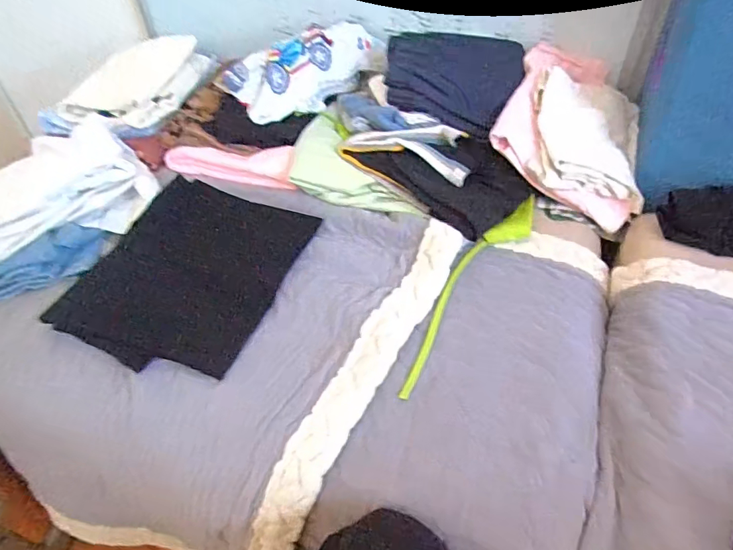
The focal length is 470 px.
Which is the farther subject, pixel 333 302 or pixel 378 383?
pixel 333 302

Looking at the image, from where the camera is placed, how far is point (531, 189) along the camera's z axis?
0.65 m

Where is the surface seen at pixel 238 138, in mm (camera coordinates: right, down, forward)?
(-193, -206, 714)

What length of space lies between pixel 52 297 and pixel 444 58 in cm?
60.9

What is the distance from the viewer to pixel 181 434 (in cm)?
44.9

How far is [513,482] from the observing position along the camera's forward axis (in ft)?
1.34

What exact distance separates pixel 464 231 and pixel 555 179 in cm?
14.0

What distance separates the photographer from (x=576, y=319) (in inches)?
20.27

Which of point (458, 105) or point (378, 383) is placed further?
point (458, 105)

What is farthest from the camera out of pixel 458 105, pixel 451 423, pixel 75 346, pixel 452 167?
pixel 458 105

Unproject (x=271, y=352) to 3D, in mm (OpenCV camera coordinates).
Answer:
(-99, 80, 493)

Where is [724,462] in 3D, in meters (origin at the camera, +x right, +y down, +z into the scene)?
(0.293, 0.153, 0.388)

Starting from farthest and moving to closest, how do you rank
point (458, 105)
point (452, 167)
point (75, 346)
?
point (458, 105) → point (452, 167) → point (75, 346)

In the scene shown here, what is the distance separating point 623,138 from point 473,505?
0.55 metres

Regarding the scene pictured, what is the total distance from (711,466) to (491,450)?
174 millimetres

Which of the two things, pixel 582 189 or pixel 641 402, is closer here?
pixel 641 402

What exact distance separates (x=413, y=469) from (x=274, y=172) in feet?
1.54

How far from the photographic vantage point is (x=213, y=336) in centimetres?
50.8

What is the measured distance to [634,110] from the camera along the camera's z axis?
70.3cm

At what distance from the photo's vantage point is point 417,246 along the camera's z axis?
0.57 metres

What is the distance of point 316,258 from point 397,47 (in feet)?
1.15

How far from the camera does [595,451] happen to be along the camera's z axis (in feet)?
1.39

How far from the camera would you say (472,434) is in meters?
0.44
